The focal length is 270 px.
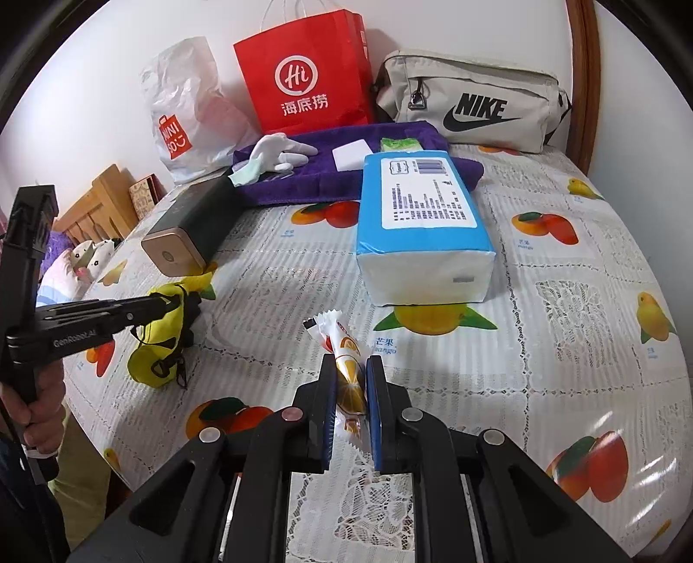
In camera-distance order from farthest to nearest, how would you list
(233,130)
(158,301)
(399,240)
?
1. (233,130)
2. (158,301)
3. (399,240)

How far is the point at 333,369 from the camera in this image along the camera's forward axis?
0.102 metres

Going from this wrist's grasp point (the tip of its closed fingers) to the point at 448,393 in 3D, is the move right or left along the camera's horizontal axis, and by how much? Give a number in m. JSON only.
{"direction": "right", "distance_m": 0.057}

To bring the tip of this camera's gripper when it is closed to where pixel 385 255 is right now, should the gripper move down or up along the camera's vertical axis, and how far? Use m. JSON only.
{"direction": "up", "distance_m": 0.060}

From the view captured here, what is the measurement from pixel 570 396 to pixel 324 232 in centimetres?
26.1

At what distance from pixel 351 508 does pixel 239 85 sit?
30.08 inches

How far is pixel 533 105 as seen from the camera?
0.291 meters

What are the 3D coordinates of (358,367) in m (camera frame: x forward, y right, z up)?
(0.111, 0.003, -0.031)

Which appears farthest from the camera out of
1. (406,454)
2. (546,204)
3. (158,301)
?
(546,204)

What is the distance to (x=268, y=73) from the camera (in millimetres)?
353

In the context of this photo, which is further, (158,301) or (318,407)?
(158,301)

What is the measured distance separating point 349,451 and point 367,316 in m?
0.096

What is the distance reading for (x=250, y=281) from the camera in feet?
0.792

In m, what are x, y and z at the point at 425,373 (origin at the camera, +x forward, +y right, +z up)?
(0.159, 0.046, -0.049)

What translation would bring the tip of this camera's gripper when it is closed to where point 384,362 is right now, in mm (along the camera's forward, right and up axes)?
(40, 20, -7)

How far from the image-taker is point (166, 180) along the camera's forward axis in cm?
69.8

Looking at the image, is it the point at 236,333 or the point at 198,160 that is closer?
the point at 236,333

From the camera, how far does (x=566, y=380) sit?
0.130 metres

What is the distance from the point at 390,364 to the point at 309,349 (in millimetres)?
58

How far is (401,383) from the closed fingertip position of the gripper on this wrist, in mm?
44

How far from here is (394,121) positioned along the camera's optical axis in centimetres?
44.1

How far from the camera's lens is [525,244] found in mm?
214

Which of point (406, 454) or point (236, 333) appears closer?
point (406, 454)

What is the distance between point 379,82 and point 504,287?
47.1 centimetres

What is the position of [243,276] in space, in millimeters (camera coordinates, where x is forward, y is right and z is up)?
(249, -107, 19)

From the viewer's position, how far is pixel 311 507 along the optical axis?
0.114 meters

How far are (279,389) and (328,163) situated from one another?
344mm
